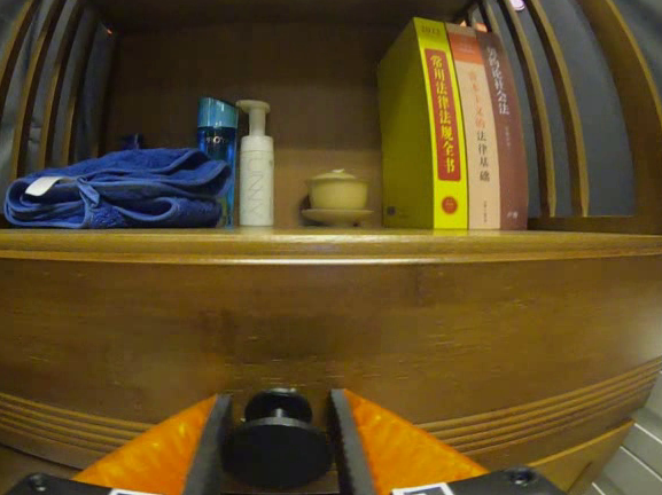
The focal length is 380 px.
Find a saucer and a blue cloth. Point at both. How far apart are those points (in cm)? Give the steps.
Saucer: at (324, 214), depth ≈ 43.6 cm
Blue cloth: at (130, 189), depth ≈ 25.2 cm
Difference across the image ≈ 15.9 cm
Depth difference = 43.6 - 25.2 = 18.4 cm
Total distance = √(difference across the image² + depth difference²) = √(15.9² + 18.4²) = 24.3 cm
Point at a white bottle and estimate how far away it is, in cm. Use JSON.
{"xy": [257, 155], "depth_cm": 45.9}
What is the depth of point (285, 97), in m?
0.504
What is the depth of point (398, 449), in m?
0.099
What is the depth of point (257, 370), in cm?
15.3
